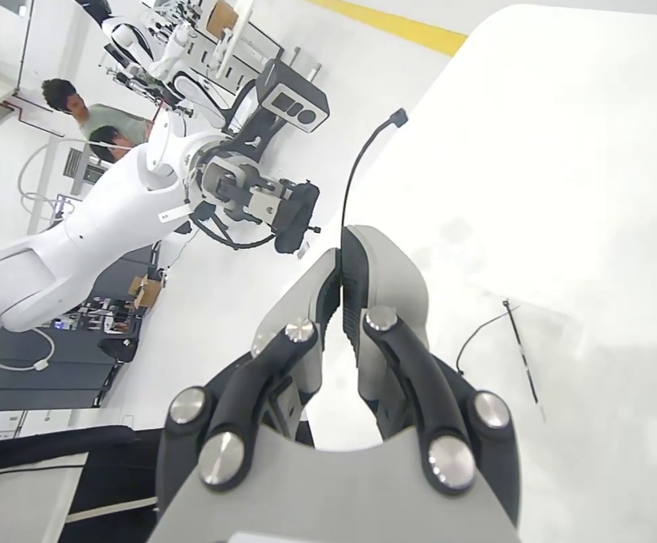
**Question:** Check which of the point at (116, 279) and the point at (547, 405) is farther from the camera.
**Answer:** Probably the point at (116, 279).

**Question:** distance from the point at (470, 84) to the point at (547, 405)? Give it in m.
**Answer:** My estimate is 0.38 m.

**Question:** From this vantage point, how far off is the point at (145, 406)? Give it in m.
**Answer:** Looks like 3.59 m.

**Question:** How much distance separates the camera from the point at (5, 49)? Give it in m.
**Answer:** That's 4.60 m.

